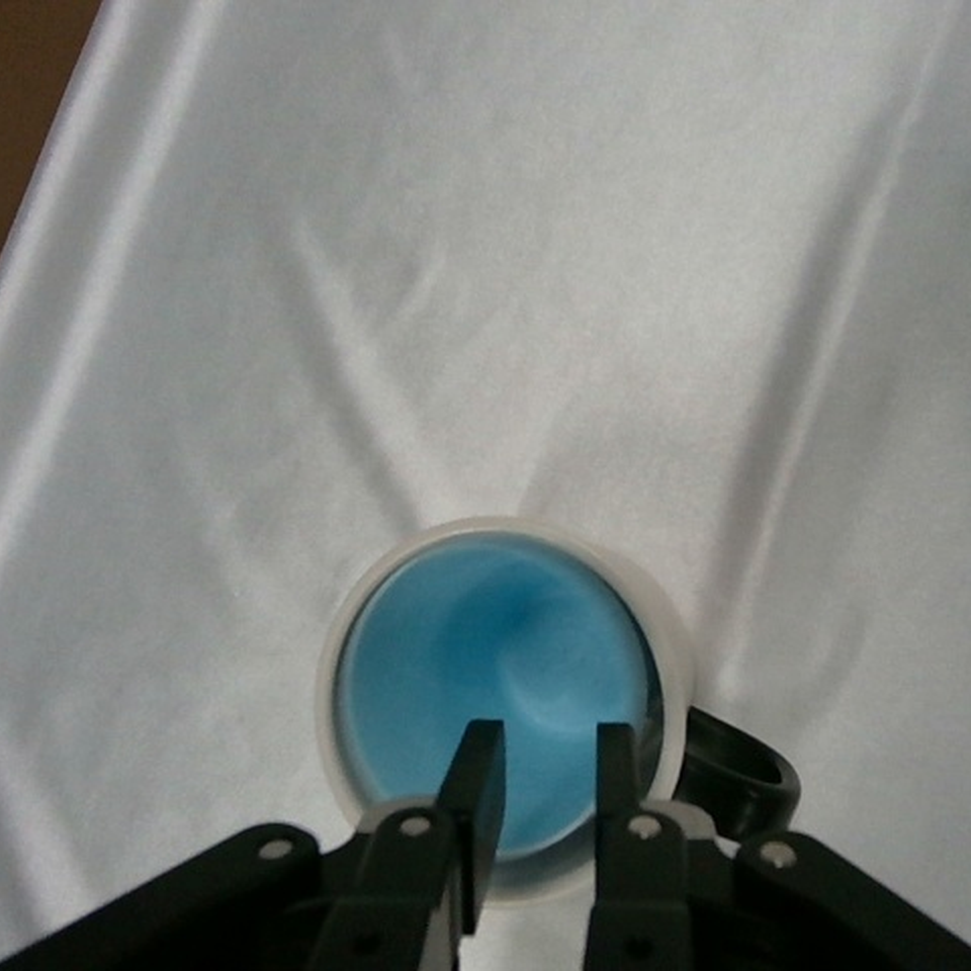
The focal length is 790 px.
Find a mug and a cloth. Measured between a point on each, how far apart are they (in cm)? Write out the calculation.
Mug: at (502, 618), depth ~ 25.4 cm
Cloth: at (822, 304), depth ~ 26.8 cm
Gap in the image plane ~ 15.0 cm
Depth gap = 26.8 - 25.4 = 1.4 cm
Straight-line distance = sqrt(gap in the image plane**2 + depth gap**2) = sqrt(15.0**2 + 1.4**2) = 15.1 cm
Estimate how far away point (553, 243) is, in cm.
29.0
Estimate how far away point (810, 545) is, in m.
0.26
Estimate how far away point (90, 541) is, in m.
0.32
